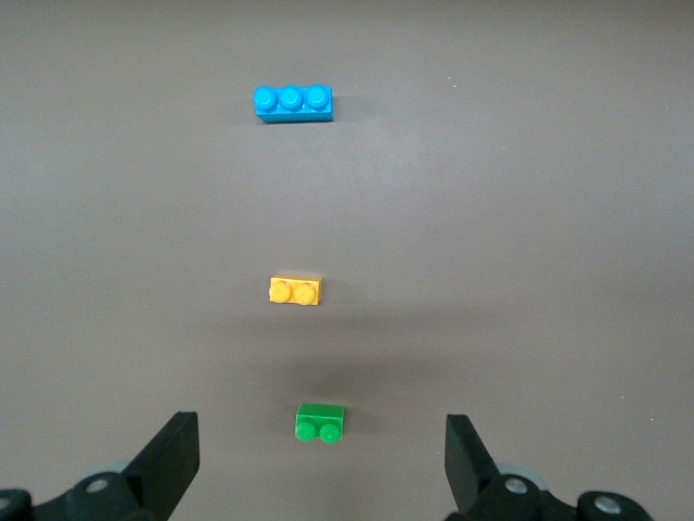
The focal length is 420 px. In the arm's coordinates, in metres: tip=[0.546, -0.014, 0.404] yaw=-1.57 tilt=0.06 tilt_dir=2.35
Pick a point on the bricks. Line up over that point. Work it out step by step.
Bricks: at (320, 435)
Going straight down, the gripper lands at: (356, 271)
Offset right in the image ≈ -0.049 m
Offset up in the image ≈ -0.210 m
Image right, in the arm's axes = (cos(yaw), sin(yaw)) = (cos(-1.57), sin(-1.57)) = (0.001, -1.000)
Image up, in the arm's axes = (-sin(yaw), cos(yaw)) = (1.000, 0.001)
Move = offset right * image right + offset up * image up = -0.049 * (0.001, -1.000) + (-0.210) * (1.000, 0.001) = (-0.210, 0.049) m
Target = tip + move = (0.546, -0.014) + (-0.210, 0.049) = (0.336, 0.035) m
Distance to move = sqrt((-0.210)^2 + 0.049^2) = 0.216 m
Lined up to begin with (within 0.02 m)? 0.216 >= 0.02, so no
